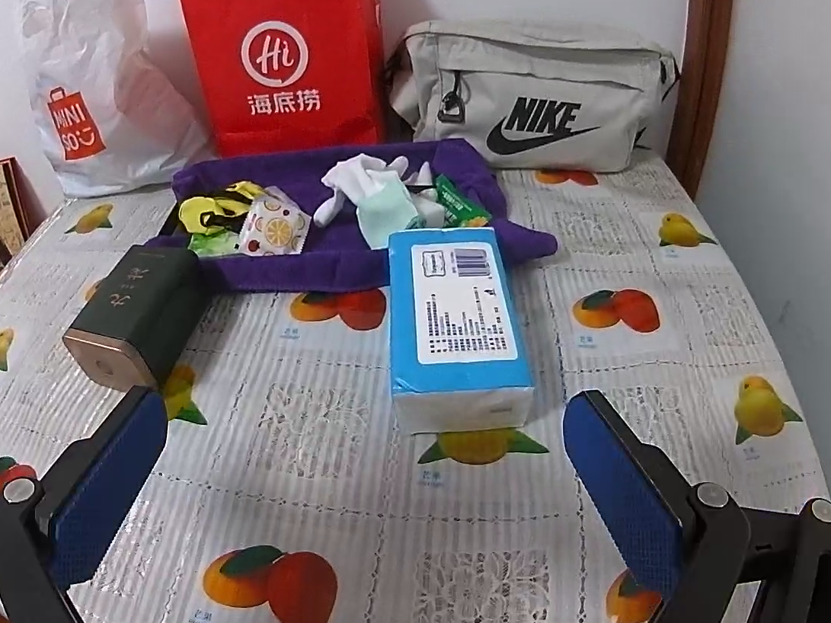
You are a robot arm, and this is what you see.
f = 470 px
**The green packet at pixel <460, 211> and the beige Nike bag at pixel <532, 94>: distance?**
Looks like 0.187 m.

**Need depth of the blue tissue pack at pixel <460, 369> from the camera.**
It's about 0.280 m away.

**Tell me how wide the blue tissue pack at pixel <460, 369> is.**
Looks like 0.087 m.

